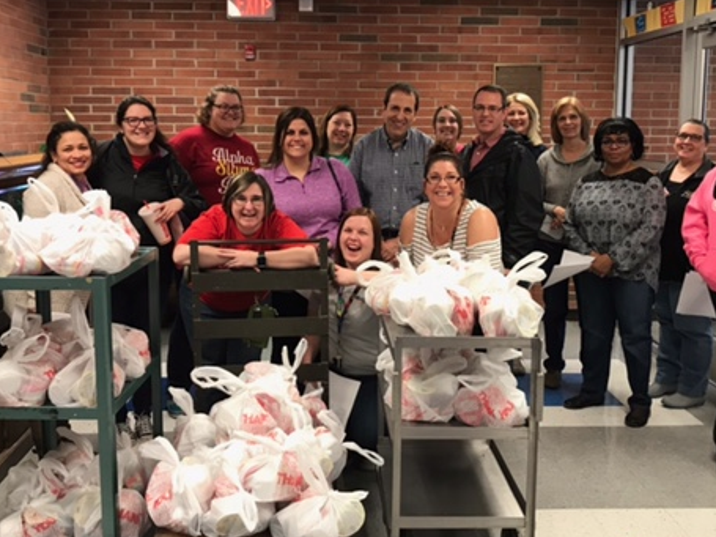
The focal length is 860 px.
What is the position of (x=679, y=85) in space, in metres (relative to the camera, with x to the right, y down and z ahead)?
(2.07, -1.18, 5.56)

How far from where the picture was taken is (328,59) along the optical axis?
6.36 meters

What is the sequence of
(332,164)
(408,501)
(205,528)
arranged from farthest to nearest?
(332,164), (408,501), (205,528)

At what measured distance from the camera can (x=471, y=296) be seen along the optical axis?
2.46 metres

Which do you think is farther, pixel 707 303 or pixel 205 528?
pixel 707 303

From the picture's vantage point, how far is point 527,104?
4606 millimetres

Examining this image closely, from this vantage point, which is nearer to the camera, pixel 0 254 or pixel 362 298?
pixel 0 254

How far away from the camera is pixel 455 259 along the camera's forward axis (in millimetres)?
2723

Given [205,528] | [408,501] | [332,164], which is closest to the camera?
[205,528]

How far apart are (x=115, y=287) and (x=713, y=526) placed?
8.07 ft

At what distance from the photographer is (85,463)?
102 inches

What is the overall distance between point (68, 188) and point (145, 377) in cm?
87

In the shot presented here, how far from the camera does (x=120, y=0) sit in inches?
245

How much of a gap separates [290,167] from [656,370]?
2.34 metres

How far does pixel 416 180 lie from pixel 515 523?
1942mm

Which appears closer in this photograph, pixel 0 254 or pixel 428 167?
pixel 0 254

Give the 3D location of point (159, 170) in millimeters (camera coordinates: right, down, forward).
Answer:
(-825, -406, 3592)

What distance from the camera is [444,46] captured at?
6414 mm

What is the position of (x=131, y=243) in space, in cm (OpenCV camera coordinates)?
(-65, -7, 247)

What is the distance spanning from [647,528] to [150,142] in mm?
2443

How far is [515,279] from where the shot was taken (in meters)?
2.53

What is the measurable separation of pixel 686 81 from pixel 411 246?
2965 millimetres

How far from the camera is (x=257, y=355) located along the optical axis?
360 centimetres
